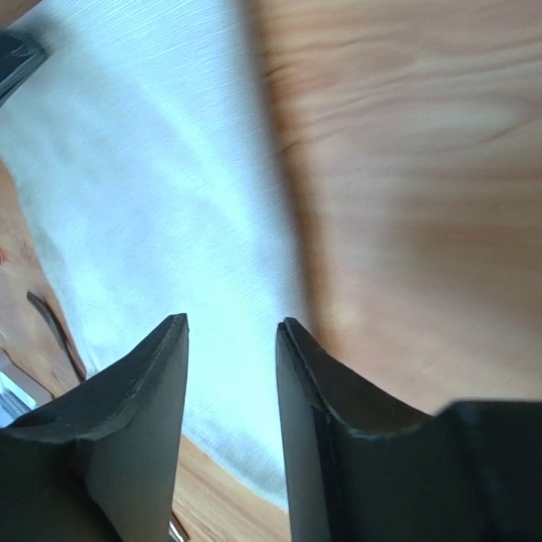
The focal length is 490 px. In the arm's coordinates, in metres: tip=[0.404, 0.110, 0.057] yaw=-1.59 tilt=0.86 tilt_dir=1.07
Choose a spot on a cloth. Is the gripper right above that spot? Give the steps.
Cloth: at (132, 138)
Going straight down, the gripper lands at: (321, 271)
Error right in the image ≈ -0.116 m
Error up in the image ≈ 0.028 m
Image right, in the arm's axes = (cos(yaw), sin(yaw)) = (cos(-1.59), sin(-1.59)) = (-0.019, -1.000)
Image up, in the arm's axes = (-sin(yaw), cos(yaw)) = (1.000, -0.019)
Move = error right × image right + error up × image up = -0.116 × (-0.019, -1.000) + 0.028 × (1.000, -0.019) = (0.030, 0.115) m
Goal = tip + move = (0.404, 0.110) + (0.030, 0.115) = (0.434, 0.225) m
Length of the move = √(0.030² + 0.115²) = 0.119 m
Lined up (within 0.02 m)? 0.119 ≥ 0.02, so no
